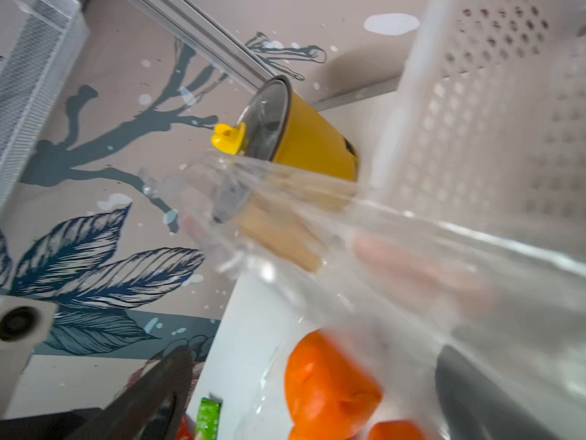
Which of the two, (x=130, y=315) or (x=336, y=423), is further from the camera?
(x=130, y=315)

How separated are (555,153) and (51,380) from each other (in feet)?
2.263

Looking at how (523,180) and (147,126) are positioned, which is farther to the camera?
(147,126)

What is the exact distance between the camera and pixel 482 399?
66 millimetres

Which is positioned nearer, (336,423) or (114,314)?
(336,423)

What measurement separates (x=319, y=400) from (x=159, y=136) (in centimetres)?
44.3

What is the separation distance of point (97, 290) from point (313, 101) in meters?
0.496

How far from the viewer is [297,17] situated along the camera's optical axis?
332mm

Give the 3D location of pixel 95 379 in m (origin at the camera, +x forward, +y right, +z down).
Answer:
(0.463, -0.342, 0.259)

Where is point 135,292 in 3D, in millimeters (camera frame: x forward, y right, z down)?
(468, -279, 121)

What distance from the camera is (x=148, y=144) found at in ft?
1.433

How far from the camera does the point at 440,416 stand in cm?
16.3

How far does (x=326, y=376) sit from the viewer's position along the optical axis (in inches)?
6.92

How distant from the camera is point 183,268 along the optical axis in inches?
19.66

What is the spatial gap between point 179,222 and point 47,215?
6.82 inches

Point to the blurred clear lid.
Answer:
[440,267]

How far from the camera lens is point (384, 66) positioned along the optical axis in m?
0.331

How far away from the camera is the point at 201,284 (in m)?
0.521
